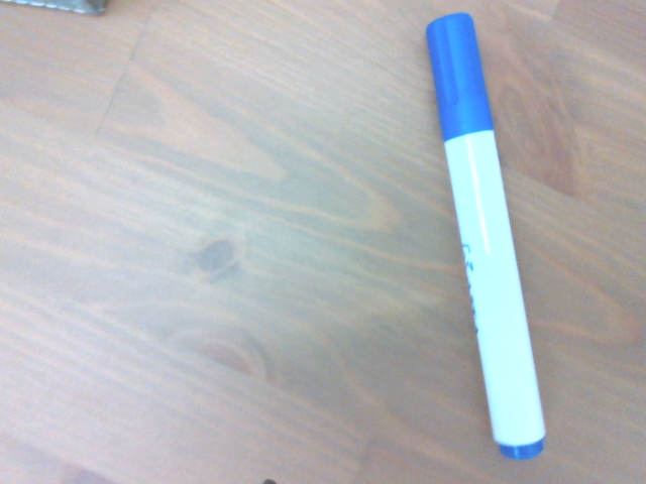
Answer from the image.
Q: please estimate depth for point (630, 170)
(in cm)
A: about 20.6 centimetres
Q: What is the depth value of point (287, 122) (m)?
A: about 0.203 metres
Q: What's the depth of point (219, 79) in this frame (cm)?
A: about 20.2 centimetres
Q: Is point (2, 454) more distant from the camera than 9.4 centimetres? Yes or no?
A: yes
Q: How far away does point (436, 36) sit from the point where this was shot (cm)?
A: about 19.1 centimetres
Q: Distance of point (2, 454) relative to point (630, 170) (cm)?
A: about 22.7 centimetres
